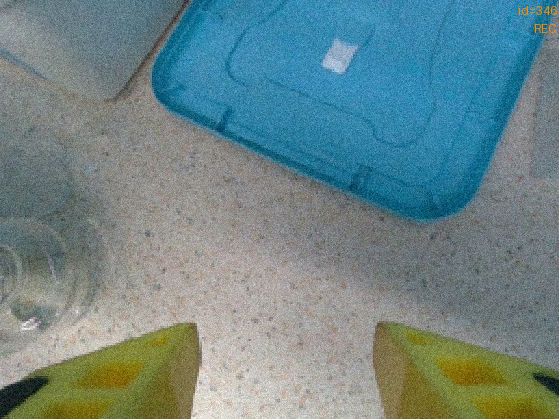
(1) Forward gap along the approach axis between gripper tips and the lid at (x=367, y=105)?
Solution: 7.3 inches
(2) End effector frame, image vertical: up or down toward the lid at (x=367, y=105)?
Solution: up
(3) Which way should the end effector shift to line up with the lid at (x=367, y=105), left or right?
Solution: right
